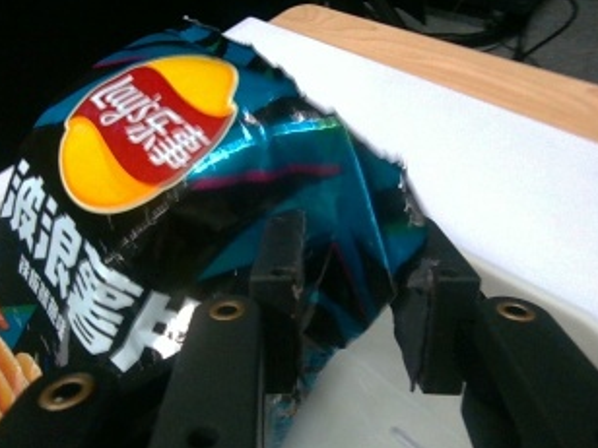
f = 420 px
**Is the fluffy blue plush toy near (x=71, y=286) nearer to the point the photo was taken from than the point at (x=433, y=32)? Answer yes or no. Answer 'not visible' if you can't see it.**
not visible

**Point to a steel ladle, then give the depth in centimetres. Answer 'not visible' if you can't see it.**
not visible

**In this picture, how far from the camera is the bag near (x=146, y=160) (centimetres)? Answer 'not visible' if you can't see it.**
Approximately 10.7cm.

